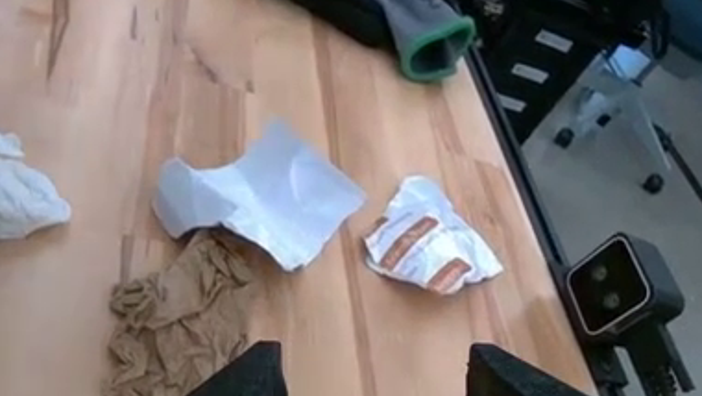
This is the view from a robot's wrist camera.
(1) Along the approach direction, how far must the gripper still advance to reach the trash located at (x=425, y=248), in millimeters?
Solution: ~196 millimeters
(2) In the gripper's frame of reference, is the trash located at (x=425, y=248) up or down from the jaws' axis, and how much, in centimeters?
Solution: 3.9 centimeters down
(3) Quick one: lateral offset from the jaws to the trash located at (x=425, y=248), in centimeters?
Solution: 4.0 centimeters right
